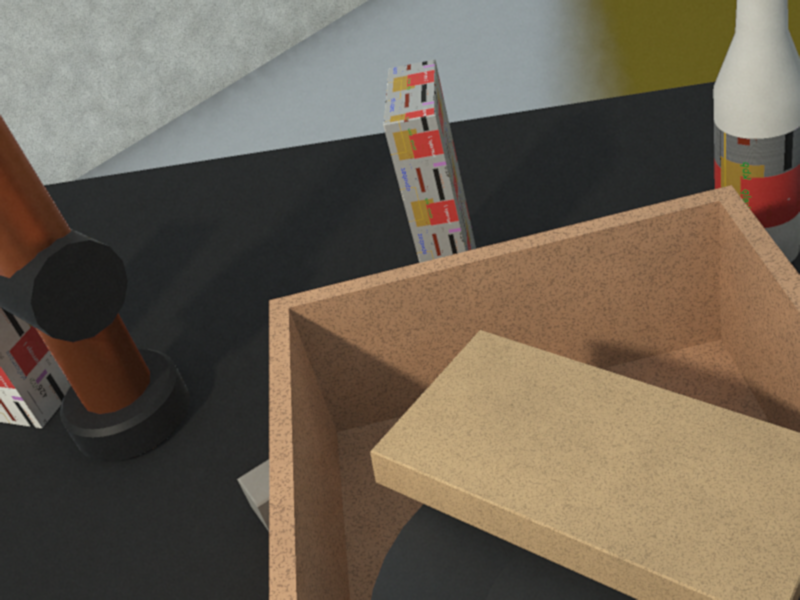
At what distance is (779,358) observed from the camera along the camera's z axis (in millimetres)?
538

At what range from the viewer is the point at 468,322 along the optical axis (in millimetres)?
613

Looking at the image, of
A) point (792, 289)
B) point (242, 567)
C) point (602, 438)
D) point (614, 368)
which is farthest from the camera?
point (614, 368)

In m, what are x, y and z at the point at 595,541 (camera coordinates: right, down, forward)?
(0.085, 0.105, 0.409)

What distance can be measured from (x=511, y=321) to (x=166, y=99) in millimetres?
2677

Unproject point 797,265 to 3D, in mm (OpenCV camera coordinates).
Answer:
(294, -26, 692)

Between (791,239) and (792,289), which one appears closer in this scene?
(792,289)

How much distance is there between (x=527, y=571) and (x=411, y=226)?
299 mm

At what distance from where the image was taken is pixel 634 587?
406 millimetres

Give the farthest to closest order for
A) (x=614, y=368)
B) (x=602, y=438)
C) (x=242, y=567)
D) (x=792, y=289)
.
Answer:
(x=614, y=368), (x=242, y=567), (x=792, y=289), (x=602, y=438)

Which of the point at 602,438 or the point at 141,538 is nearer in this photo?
the point at 602,438

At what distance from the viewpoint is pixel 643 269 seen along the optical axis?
60.3 centimetres

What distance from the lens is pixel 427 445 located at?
1.531 ft

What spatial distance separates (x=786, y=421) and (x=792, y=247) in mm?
185

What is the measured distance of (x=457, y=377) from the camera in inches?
19.87

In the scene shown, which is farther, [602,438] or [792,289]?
[792,289]

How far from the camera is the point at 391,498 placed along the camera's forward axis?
0.605 m

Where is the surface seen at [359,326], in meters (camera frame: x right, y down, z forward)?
(-0.026, 0.017, 0.605)

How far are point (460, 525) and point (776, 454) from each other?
154 mm

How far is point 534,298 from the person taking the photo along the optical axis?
60.7cm

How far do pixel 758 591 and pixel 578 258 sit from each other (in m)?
0.258

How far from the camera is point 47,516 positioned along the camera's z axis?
66.6 cm

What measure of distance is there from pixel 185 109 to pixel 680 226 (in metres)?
2.763
